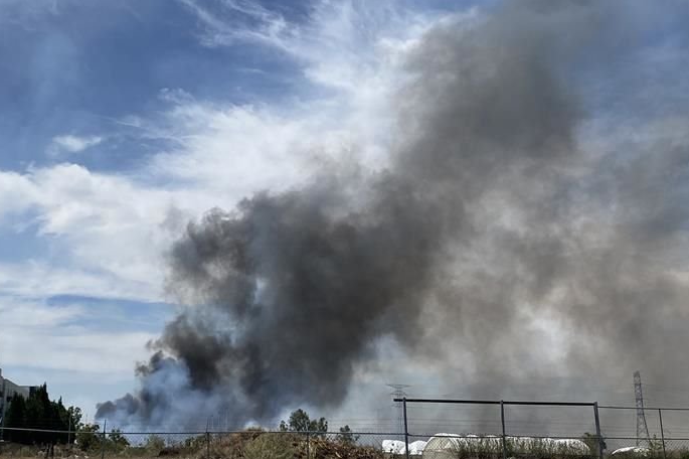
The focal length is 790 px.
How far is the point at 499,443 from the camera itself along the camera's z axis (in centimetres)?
3184

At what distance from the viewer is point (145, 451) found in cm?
3870

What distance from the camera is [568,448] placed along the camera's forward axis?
3225cm

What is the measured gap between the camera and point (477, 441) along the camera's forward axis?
34.3 meters

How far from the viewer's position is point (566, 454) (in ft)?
96.3

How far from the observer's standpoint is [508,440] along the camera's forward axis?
1227 inches

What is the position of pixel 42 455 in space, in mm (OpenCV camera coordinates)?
(-14290, 10727, 37527)

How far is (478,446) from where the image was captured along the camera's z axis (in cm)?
3151

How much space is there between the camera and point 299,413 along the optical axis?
67470mm

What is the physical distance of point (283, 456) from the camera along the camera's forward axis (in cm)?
1992
